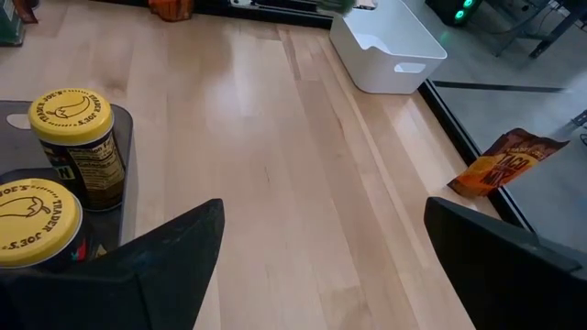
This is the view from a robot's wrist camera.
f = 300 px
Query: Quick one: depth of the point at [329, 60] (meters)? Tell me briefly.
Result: Looks like 0.54 m.
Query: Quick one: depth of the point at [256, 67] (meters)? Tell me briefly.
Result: Looks like 0.47 m.
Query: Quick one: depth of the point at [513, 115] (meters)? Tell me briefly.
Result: Looks like 2.36 m.
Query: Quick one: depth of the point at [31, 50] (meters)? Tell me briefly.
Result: Looks like 0.38 m.
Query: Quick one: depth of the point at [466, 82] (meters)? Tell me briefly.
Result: Looks like 2.48 m.
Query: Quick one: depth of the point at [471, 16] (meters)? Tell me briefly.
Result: Looks like 3.25 m.
